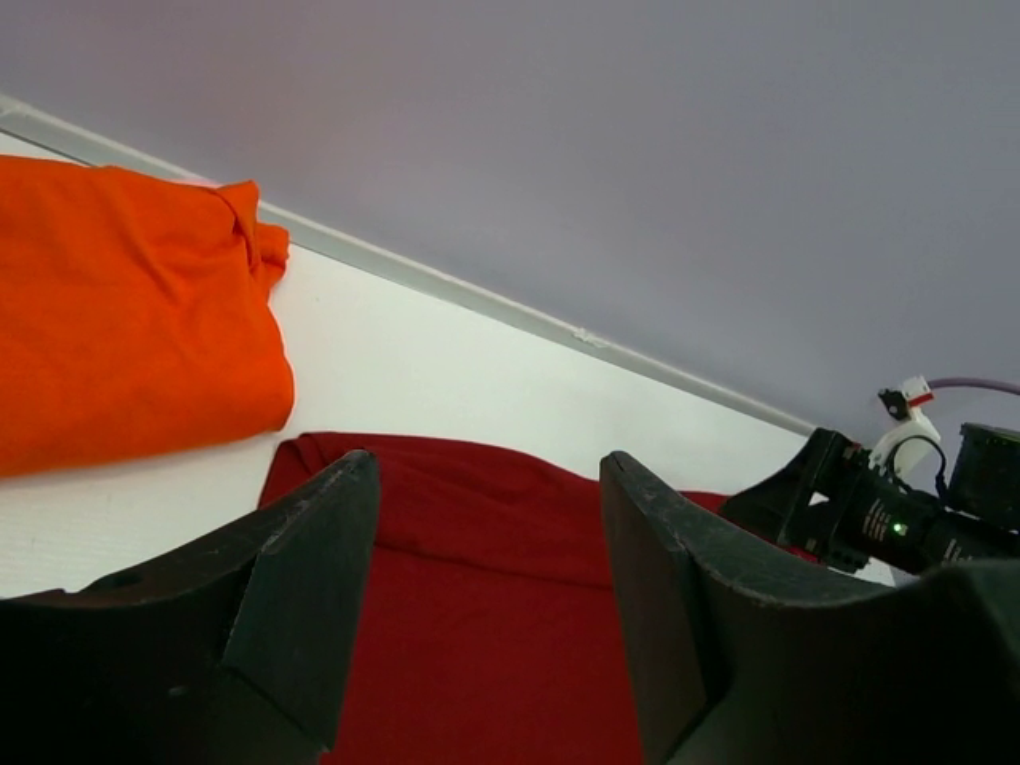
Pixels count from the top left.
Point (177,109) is 5.5 centimeters above the work surface.
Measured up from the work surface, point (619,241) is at 12.6 centimeters.
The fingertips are 30.4 centimeters off the work surface.
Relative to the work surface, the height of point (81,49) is 6.9 centimeters.
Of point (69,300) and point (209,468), point (209,468) is lower.
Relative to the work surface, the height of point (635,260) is 11.3 centimeters.
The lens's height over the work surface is 41.9 centimeters.
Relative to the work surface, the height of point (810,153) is 29.1 centimeters.
